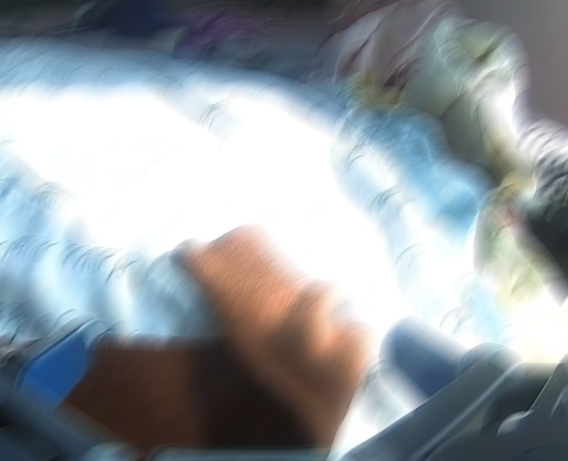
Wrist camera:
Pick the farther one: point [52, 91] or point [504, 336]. point [52, 91]
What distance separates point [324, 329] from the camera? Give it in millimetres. 249 millimetres
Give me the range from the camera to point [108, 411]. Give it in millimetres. 188 millimetres
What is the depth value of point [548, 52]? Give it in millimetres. 1530 millimetres
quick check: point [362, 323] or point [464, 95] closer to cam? point [362, 323]
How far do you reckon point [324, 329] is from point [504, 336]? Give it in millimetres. 145 millimetres
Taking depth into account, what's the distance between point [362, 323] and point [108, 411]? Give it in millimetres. 159 millimetres
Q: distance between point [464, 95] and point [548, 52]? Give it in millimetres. 1331 millimetres
